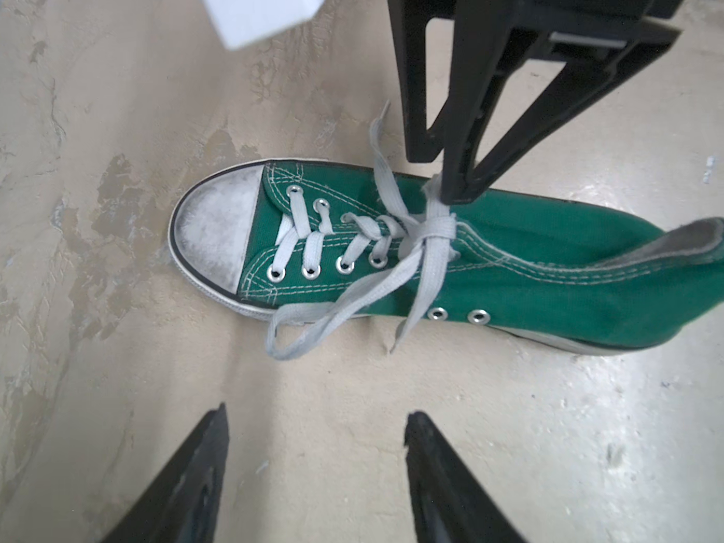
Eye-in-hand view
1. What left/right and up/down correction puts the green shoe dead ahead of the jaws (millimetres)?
3 millimeters right, 4 millimeters up
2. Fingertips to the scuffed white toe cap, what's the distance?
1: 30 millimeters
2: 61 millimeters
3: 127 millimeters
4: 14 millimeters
3: 127 millimeters
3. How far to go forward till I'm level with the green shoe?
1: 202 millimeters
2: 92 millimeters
2: 92 millimeters
